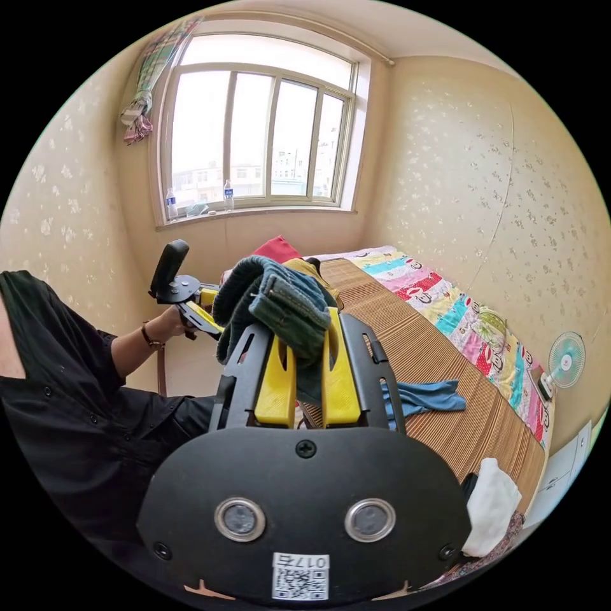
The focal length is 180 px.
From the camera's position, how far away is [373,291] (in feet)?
3.70

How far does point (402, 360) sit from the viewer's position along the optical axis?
2.410 feet

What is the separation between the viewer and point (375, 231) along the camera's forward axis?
1.96 m

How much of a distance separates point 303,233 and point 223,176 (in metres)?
0.93

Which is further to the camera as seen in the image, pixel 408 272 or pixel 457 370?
pixel 408 272

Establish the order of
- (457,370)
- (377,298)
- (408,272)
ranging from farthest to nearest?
(408,272) > (377,298) > (457,370)

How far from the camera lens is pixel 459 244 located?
120.7 cm

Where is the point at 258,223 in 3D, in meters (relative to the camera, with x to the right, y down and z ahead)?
(-0.432, -0.780, 1.420)

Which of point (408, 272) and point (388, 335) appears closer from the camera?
point (388, 335)

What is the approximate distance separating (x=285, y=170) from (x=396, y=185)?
1.18 m

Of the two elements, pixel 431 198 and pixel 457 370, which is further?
pixel 431 198

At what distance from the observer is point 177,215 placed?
3.657 feet

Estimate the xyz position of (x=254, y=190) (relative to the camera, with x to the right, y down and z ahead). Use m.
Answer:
(-0.486, -1.124, 1.393)

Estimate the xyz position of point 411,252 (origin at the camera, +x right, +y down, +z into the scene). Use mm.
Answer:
(1112, -635, 1669)

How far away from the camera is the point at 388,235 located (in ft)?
6.04

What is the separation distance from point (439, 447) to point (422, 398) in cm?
21.1

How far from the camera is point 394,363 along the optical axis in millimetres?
718

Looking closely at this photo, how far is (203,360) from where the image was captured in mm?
1294

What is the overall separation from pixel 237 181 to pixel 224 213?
1.126ft

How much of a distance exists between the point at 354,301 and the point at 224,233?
1182 millimetres

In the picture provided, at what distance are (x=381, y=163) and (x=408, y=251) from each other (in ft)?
3.52

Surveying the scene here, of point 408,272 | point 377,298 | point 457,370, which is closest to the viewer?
point 457,370

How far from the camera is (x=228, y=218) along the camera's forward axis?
1.28 m
